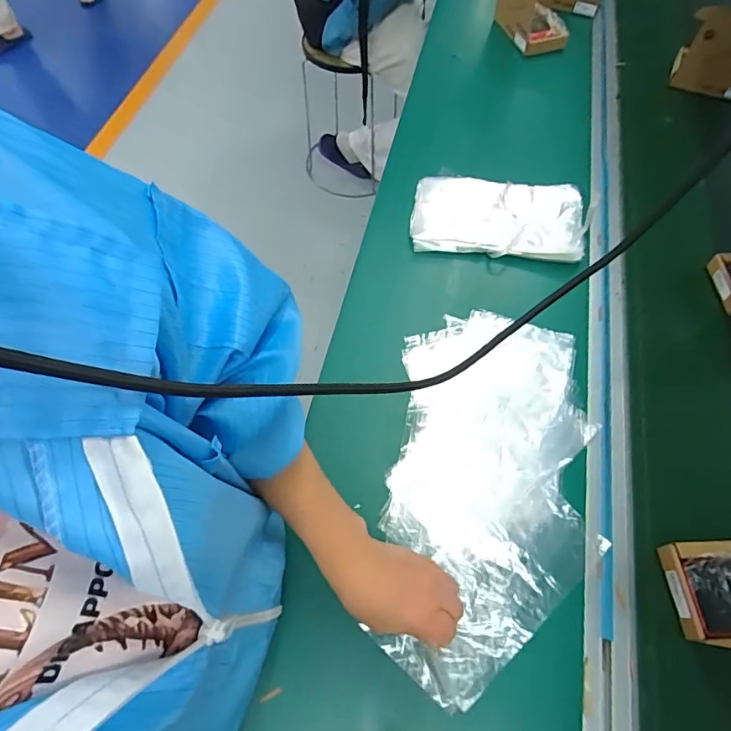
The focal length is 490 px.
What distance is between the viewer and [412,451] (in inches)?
20.41

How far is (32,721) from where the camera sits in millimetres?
148

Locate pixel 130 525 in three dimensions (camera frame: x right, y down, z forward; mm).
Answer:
(-75, 51, 158)

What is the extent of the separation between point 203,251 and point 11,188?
5.94 inches

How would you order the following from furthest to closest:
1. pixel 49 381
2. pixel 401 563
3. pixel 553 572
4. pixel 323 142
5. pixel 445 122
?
1. pixel 323 142
2. pixel 445 122
3. pixel 553 572
4. pixel 401 563
5. pixel 49 381

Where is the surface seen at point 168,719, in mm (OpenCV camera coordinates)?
(-82, 148, 206)

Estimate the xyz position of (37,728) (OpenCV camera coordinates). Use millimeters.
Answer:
(-98, 108, 147)

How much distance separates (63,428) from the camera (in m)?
0.16

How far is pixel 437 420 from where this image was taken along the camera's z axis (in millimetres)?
532

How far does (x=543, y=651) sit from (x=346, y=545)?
0.695 ft

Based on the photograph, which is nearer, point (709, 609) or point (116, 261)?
point (116, 261)

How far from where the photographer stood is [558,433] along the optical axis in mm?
528

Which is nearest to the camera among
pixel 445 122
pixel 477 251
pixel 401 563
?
pixel 401 563

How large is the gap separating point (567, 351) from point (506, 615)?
0.30 meters

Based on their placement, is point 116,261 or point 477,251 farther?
point 477,251

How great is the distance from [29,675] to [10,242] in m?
0.13

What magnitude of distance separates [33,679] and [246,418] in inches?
7.10

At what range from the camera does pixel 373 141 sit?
162.5 cm

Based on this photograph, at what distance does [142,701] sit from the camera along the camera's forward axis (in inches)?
7.46

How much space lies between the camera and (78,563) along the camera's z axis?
0.17 metres

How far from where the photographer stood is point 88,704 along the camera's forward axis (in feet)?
0.53

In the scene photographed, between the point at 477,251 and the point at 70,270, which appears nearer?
the point at 70,270

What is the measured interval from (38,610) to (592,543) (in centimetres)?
46.8
